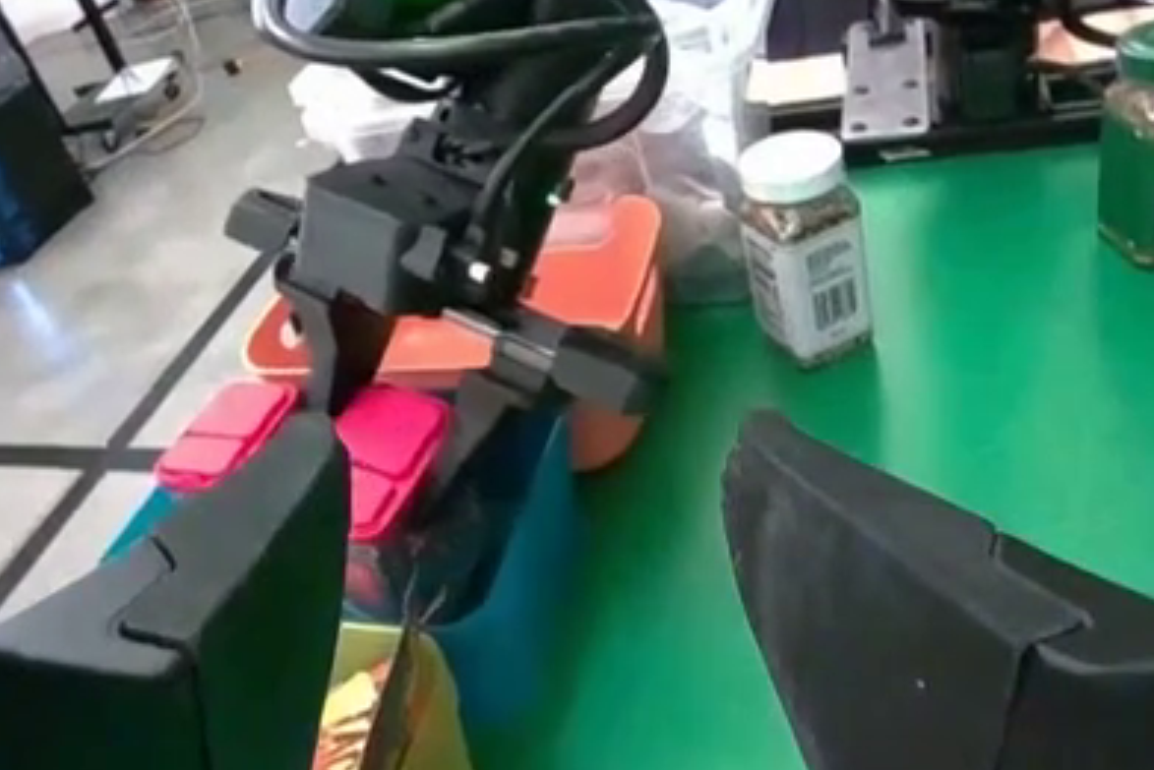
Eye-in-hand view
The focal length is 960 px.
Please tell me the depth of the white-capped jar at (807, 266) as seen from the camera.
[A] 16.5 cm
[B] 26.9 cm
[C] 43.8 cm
C
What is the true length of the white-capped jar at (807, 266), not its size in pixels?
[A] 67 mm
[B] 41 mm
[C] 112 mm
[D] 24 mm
C
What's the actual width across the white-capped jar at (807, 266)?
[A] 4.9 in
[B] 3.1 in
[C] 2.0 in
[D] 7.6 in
C
